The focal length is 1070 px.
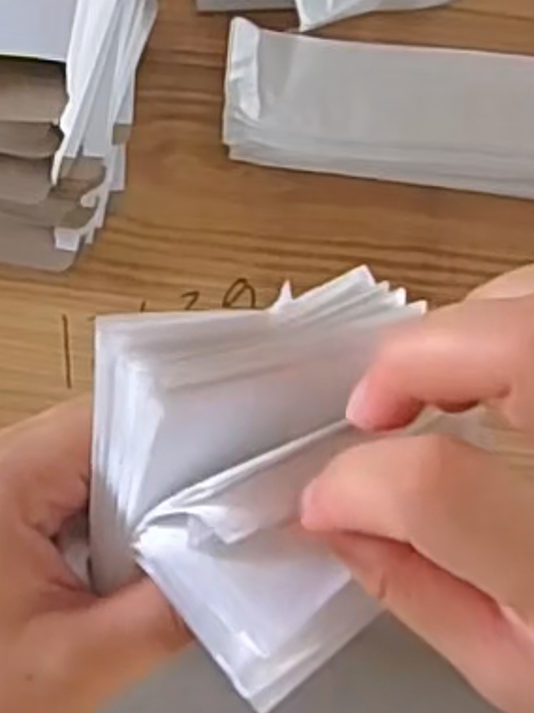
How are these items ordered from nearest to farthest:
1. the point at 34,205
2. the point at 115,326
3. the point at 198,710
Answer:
the point at 115,326
the point at 34,205
the point at 198,710

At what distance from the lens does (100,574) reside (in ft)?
0.93

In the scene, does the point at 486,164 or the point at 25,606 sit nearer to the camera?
the point at 25,606

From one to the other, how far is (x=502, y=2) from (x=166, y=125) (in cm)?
26.9

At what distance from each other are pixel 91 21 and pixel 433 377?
1.464ft

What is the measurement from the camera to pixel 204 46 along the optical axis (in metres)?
0.75

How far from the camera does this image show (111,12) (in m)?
0.65

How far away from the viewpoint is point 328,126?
2.314ft

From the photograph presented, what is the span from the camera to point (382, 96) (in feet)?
2.34

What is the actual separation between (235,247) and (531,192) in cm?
20.1

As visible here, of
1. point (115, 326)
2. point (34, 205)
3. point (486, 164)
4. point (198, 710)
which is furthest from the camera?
point (198, 710)

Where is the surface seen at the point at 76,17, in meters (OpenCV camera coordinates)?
(-0.103, -0.183, 0.562)

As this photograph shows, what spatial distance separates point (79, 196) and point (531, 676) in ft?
1.56

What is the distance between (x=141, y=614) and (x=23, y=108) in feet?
1.19

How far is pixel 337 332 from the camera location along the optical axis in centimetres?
24.5

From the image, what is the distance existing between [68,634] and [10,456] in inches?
1.78

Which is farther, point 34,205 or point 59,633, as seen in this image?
point 34,205

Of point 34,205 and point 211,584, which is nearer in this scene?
point 211,584

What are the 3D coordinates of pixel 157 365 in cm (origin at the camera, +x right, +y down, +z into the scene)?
(-2.4, 0.2, 23.8)

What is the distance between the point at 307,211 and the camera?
2.314ft

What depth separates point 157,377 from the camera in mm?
237

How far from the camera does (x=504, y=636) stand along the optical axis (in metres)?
0.23

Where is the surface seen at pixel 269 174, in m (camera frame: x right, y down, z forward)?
(0.002, -0.123, 0.717)
